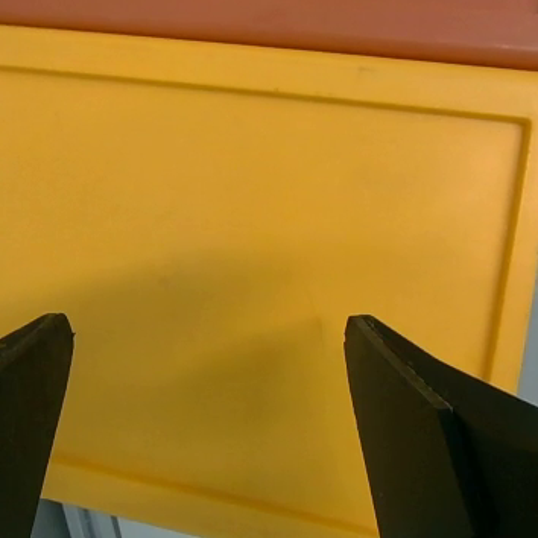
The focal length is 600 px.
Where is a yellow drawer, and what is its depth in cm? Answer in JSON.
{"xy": [210, 201], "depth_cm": 19.3}
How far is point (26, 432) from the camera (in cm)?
12.1
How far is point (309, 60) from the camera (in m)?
0.185
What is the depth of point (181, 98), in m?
0.194
